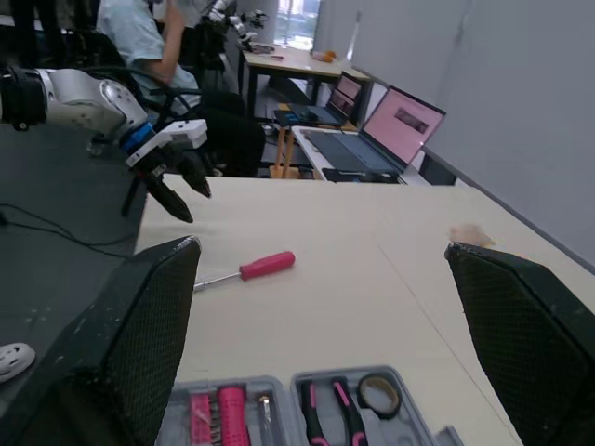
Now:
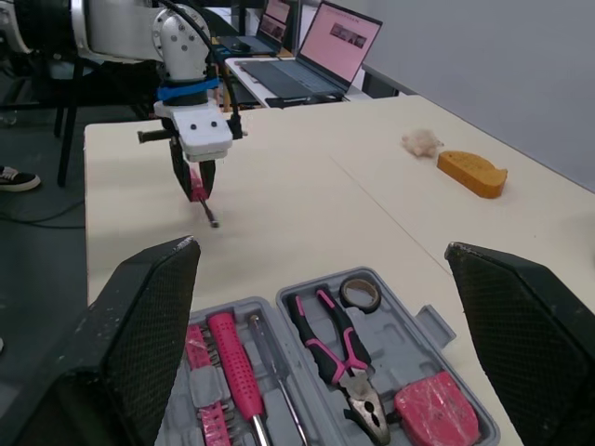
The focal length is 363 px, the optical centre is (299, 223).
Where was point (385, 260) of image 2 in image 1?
[412, 361]
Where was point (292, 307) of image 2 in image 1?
[305, 395]
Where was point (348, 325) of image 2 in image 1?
[359, 429]
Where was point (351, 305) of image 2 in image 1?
[367, 406]
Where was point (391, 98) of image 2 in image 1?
[446, 187]
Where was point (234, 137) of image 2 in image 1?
moved
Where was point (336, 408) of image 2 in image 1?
out of view
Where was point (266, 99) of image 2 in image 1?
[323, 169]
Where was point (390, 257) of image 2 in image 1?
[417, 359]
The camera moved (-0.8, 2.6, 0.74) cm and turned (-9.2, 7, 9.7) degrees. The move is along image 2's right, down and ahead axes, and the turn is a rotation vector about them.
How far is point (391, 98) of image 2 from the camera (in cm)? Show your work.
Same point in image 1: (446, 187)
Lens distortion: small
Corrected for the turn = (446, 187) rotated by (9.2, -7, -9.7) degrees = (388, 109)
Disparity in y = 109 - 98 = 11 px
Pixels from centre = 109 - 223 = -114 px
Depth = (focal length * move down - pixels from centre * move ahead) / disparity = (363 * 2.6 - (-114) * 0.74) / 11 = (943.8 - (-84.36)) / 11 = 1028.16 / 11 = 93.5 cm
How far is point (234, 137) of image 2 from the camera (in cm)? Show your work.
Same point in image 1: it moved, so can't triangulate
Depth by eye ≈ 38.3 cm
